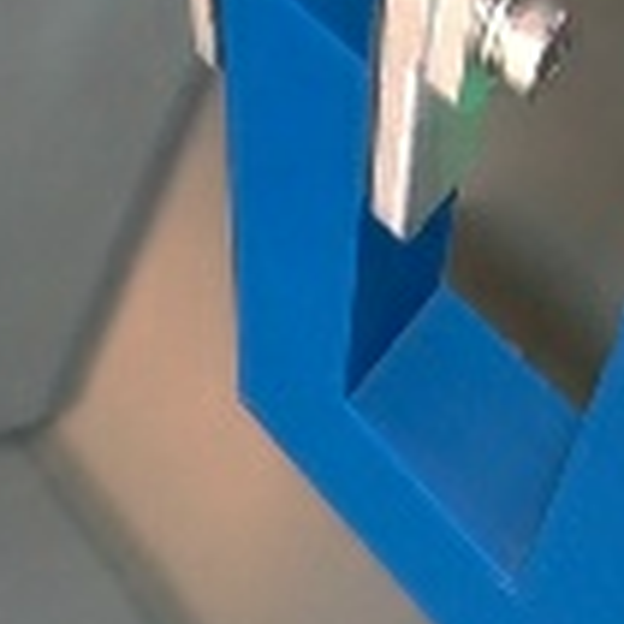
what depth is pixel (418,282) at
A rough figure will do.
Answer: 18 cm from the camera.
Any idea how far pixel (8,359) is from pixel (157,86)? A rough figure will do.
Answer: About 15 cm apart.
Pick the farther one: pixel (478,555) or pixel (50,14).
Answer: Pixel (50,14), it's more distant.
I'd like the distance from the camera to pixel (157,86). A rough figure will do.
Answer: 50 cm.
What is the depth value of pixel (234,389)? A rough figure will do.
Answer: Depth: 50 cm.
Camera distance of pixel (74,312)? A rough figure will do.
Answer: Depth: 53 cm.
